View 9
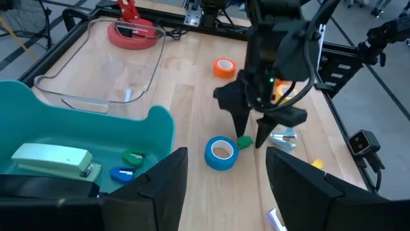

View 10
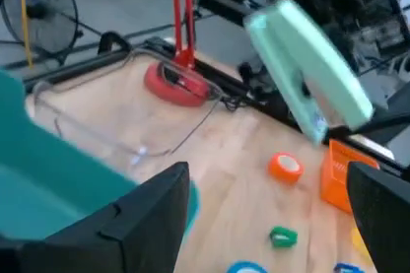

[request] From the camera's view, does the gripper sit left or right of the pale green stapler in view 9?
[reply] right
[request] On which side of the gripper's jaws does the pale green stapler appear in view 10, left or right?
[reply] right
